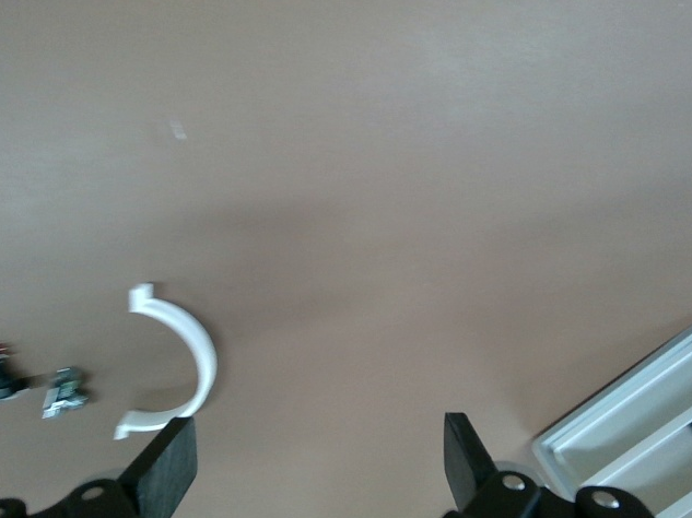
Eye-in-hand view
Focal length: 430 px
How far is the spot at (198, 51) from me, looking through this camera?
A) 40.5 centimeters
B) 106.3 centimeters
C) 65.6 centimeters
A)
what is the distance from camera to the spot at (426, 404) minus the distance to the spot at (408, 190)
A) 7.2 centimeters
B) 3.6 centimeters
A)
From where this photo was taken, how far away is the spot at (130, 230)?
A) 14.4 centimeters
B) 45.1 centimeters
C) 79.6 centimeters
D) 25.5 centimeters
B)
What's the camera depth reading for the curved white plastic strip at (207, 361)?
A) 13.7 centimeters
B) 47.8 centimeters
C) 7.4 centimeters
D) 25.6 centimeters
B)
Let me know the depth of the spot at (110, 367).
A) 49.5 centimeters
B) 96.7 centimeters
A)
